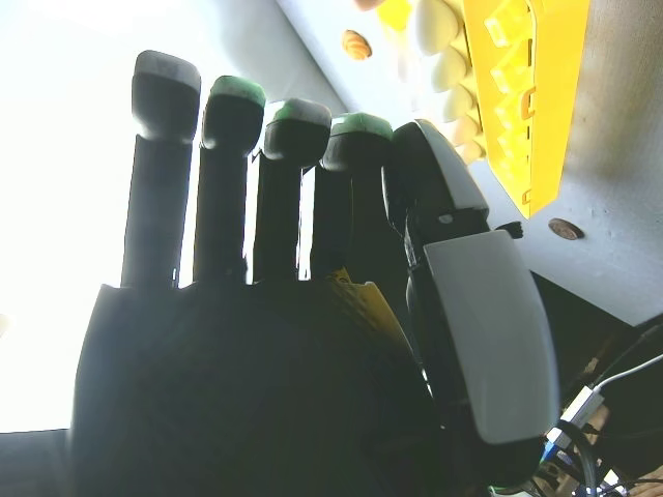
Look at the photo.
- depth of the surface at (641, 227): 371mm
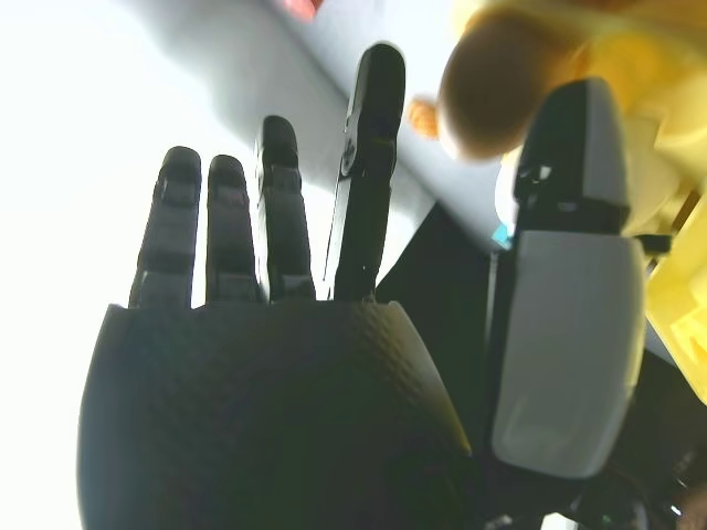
- depth of the surface at (271, 65): 328mm
